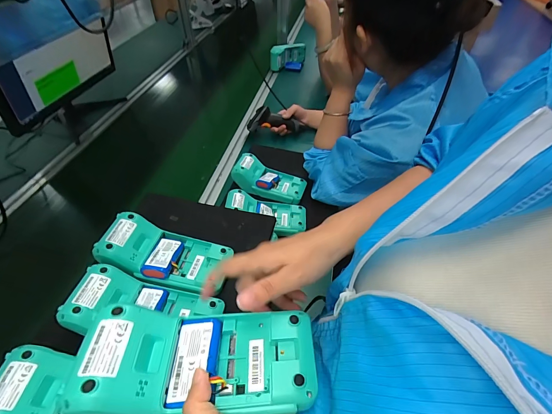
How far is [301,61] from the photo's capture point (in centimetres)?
121.7

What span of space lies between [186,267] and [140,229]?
8.4cm

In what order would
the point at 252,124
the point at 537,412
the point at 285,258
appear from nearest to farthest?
the point at 537,412 < the point at 285,258 < the point at 252,124

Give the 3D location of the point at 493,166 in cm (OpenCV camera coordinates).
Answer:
(10.9, -2.0, 14.4)

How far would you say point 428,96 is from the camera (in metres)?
0.479

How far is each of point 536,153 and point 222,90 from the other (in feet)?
6.259

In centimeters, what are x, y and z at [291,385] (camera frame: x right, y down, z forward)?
(1.2, 13.2, 21.4)

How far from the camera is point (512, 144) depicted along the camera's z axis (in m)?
0.142

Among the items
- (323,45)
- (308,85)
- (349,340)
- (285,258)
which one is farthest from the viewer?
(308,85)

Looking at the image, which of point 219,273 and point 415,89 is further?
point 415,89

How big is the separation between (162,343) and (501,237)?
0.248 m

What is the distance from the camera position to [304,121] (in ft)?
2.932

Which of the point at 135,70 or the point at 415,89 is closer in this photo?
the point at 415,89

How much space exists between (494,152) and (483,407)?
0.388ft

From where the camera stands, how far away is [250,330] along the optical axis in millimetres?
260

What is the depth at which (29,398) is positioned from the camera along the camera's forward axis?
28.3 centimetres

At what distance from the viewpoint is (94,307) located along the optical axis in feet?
1.118

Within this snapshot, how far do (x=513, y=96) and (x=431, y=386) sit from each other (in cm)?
21.6

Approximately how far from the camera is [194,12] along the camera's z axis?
55.90 inches

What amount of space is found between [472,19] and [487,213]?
1.196ft

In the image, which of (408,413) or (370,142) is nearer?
(408,413)

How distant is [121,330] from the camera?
0.733ft

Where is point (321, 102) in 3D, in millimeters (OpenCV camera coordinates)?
(167, -379, 1073)
